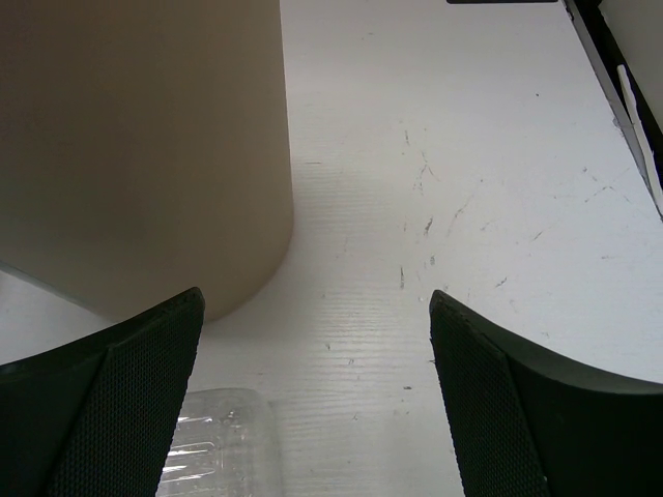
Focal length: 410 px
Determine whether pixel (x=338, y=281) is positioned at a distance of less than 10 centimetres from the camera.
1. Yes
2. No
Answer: 2
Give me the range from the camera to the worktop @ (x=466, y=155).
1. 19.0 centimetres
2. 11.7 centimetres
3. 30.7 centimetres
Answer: 3
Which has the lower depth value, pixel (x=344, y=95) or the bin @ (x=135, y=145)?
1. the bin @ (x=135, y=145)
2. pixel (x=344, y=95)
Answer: 1
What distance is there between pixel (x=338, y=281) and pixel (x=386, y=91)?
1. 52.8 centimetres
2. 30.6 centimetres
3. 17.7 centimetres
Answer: 3
